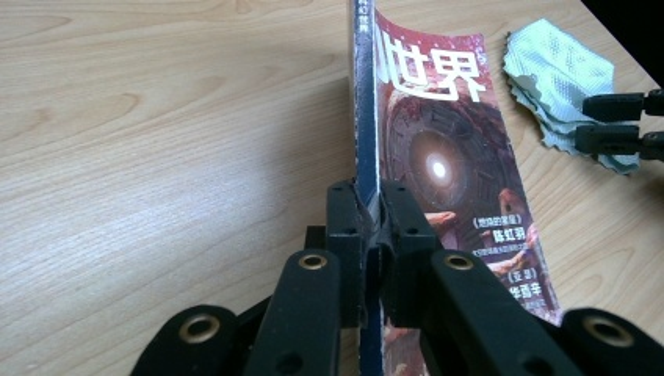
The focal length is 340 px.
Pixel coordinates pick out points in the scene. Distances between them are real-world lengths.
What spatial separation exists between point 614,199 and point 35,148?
15.61 inches

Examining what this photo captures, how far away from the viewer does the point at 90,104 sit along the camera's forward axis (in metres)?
0.18

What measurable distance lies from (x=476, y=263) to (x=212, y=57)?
0.675 feet

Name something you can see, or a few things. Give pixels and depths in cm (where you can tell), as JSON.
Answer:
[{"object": "cloth", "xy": [555, 71], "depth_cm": 30.5}, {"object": "magazine", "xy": [437, 157]}]

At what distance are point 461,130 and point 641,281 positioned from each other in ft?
0.59

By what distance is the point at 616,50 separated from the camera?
1.306 feet

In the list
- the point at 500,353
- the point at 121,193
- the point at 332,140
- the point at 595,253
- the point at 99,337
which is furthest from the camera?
the point at 595,253

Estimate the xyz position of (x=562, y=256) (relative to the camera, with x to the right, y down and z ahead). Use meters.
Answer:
(0.163, 0.048, 0.235)

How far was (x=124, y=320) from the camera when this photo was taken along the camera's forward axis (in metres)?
0.15

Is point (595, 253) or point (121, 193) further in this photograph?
point (595, 253)

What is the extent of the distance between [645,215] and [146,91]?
0.39 metres

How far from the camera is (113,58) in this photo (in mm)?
196

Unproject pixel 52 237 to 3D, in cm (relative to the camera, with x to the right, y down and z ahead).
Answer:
(-12.5, 2.2, 15.1)

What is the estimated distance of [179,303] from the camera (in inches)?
6.09

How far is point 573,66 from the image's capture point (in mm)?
328

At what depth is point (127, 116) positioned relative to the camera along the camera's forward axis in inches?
7.24

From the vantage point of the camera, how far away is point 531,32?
0.31m

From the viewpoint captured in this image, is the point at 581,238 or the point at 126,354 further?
the point at 581,238
